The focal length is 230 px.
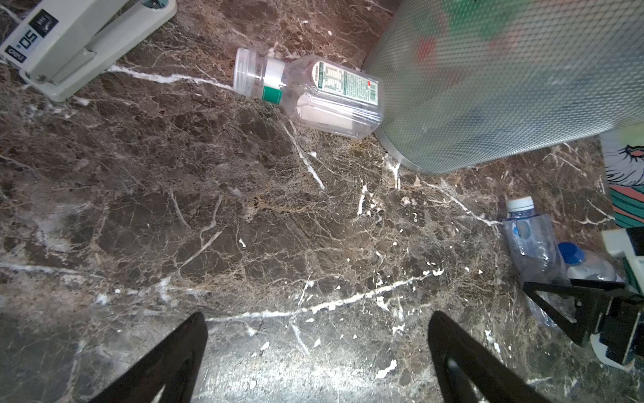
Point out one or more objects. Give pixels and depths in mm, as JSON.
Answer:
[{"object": "green-and-white label", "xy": [346, 83], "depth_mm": 239}]

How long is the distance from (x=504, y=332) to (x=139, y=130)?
531 millimetres

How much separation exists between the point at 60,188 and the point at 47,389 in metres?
0.14

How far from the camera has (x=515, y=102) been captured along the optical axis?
0.622ft

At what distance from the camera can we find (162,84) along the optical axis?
0.753 ft

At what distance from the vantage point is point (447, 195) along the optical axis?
1.136 feet

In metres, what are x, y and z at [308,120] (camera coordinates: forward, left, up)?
(0.253, 0.008, 0.077)

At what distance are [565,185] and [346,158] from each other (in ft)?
1.70

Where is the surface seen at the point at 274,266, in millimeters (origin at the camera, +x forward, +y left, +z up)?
(237, 43, -70)

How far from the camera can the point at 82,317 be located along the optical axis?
178 millimetres

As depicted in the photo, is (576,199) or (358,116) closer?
(358,116)

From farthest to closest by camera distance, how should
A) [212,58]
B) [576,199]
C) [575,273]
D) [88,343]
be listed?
[576,199], [575,273], [212,58], [88,343]

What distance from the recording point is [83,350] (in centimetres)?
17.5

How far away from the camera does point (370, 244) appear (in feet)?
0.93

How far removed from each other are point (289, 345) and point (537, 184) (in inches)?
20.80

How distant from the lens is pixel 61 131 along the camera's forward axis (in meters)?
0.19

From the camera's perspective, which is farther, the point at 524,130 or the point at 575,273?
the point at 575,273

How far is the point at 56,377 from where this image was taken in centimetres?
16.8
